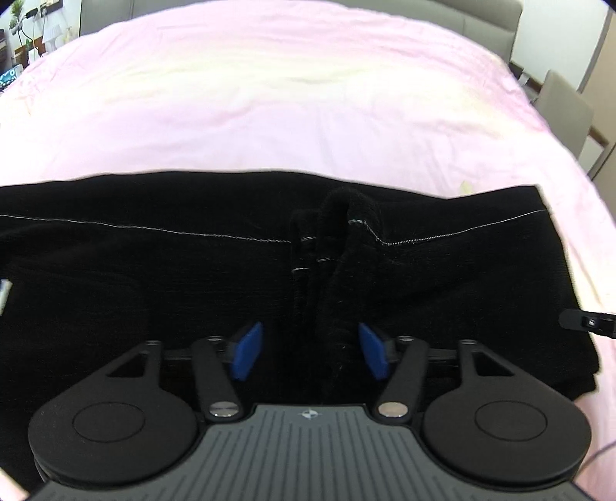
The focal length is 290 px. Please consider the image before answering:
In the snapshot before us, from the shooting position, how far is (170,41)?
1.414 feet

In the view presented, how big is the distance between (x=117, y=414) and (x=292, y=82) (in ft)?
1.524

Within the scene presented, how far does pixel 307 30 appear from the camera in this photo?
1.659 feet

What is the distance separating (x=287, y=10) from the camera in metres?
0.521

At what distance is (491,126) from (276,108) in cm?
43.8

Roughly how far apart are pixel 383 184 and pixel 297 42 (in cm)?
43.5

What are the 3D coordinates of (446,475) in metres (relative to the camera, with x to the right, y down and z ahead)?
(0.026, 0.043, 0.039)

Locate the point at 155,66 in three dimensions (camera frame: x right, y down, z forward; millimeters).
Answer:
(-296, -356, 393)

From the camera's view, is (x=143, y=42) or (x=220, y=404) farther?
(x=143, y=42)

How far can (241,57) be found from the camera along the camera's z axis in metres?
0.428

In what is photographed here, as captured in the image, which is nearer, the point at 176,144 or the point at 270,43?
the point at 176,144

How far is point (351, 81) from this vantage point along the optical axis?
422mm

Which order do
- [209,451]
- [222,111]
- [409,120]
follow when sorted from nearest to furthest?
[209,451]
[222,111]
[409,120]

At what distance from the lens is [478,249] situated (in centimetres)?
19.2

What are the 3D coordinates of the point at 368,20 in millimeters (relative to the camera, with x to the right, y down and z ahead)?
(152, -637, 573)

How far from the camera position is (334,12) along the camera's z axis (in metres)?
0.556

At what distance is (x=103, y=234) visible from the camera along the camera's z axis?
6.42 inches

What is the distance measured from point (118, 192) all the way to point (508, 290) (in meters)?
0.305

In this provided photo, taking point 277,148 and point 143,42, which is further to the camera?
point 143,42

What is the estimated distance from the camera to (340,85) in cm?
40.8

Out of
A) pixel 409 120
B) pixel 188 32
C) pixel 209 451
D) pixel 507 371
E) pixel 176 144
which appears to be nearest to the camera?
pixel 209 451

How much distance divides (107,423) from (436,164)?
374 mm

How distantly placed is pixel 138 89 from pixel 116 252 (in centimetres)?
35.5
